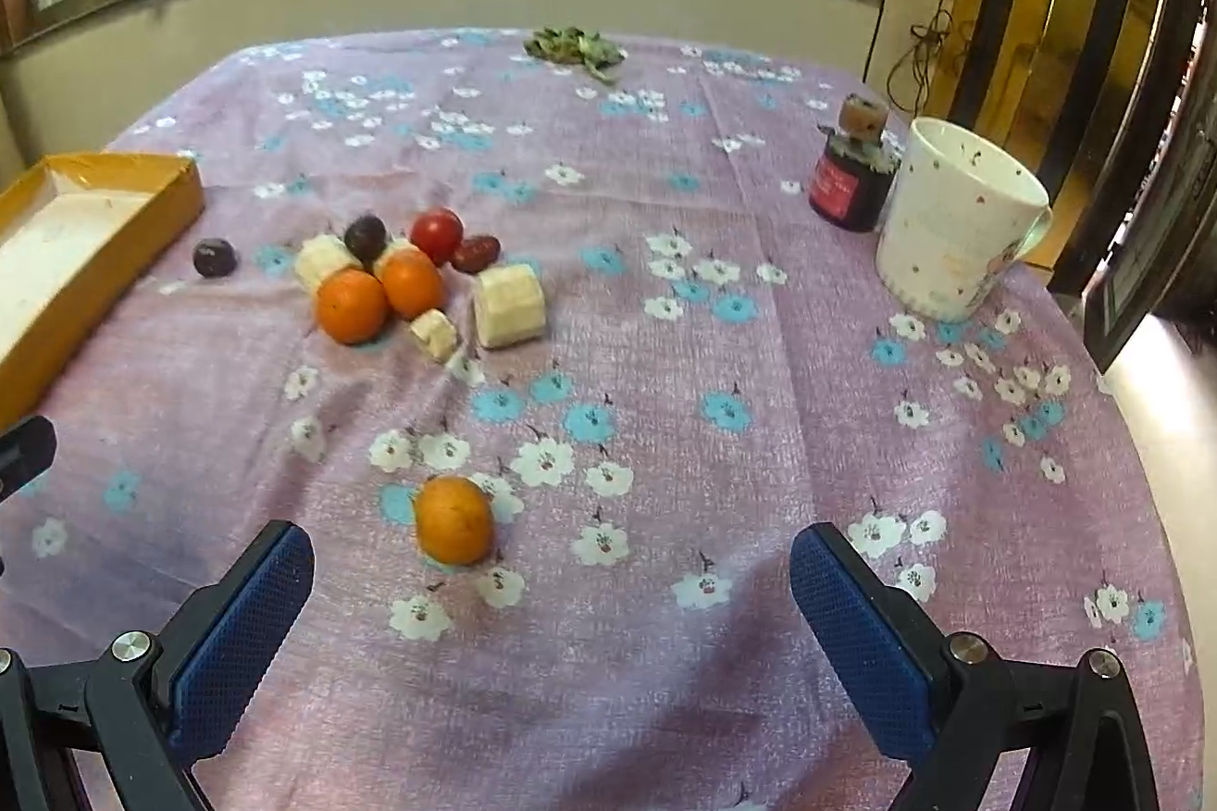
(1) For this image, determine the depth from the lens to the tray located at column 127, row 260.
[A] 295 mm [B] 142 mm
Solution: A
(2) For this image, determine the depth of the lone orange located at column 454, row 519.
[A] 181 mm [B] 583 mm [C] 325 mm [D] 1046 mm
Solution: A
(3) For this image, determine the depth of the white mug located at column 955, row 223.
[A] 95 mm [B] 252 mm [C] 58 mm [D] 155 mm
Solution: B
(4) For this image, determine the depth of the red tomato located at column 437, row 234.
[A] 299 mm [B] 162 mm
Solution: A
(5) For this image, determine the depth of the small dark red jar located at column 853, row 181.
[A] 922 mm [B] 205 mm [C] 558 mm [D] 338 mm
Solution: D
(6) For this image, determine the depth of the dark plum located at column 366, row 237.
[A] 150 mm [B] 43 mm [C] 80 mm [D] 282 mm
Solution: D
